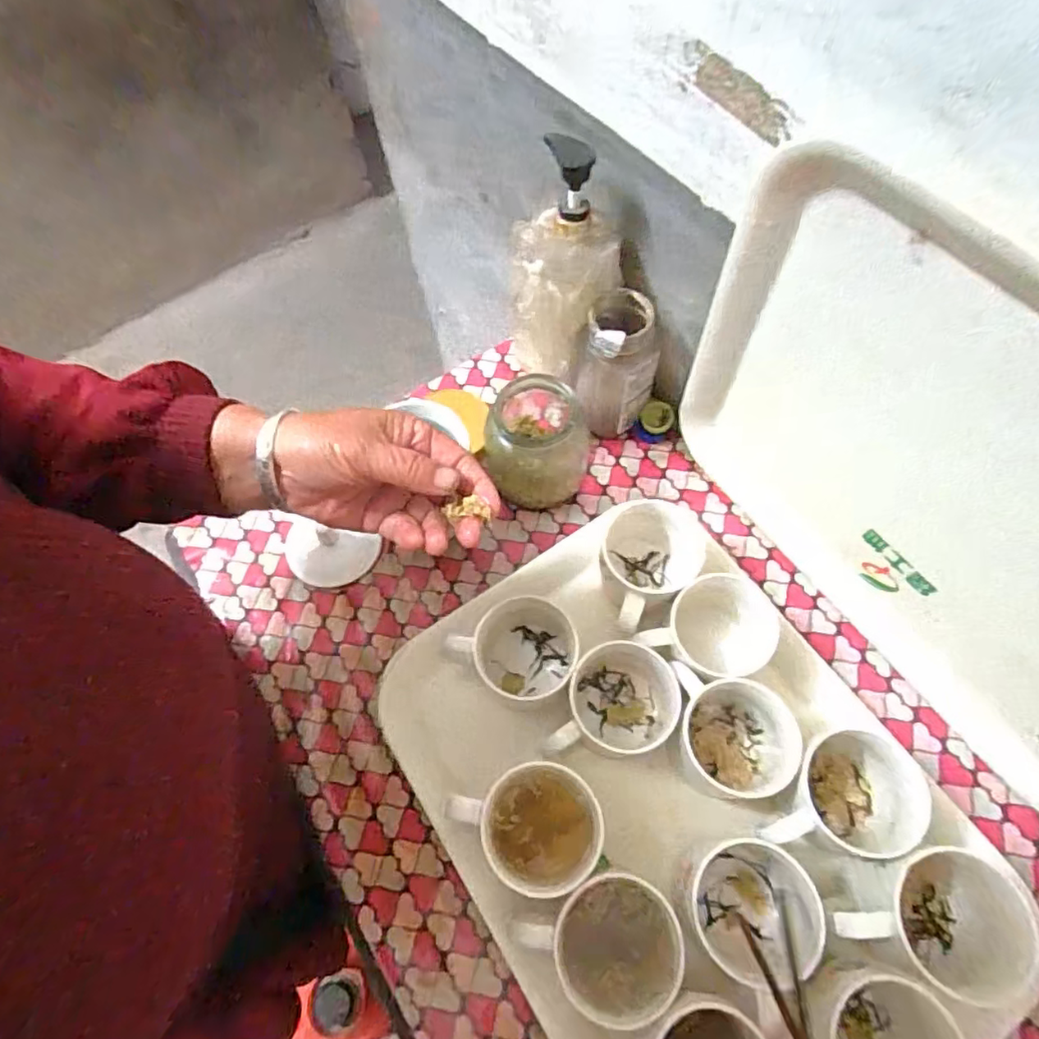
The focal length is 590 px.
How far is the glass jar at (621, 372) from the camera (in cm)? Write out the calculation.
Endpoints: (634, 290), (599, 437)
Real span ≈ 13.9 cm
Apparent span = √((634 - 599)² + (437 - 290)²) = 151 px
Distance = focal length · real span / apparent span = 590 · 13.9 / 151 = 54.3 cm
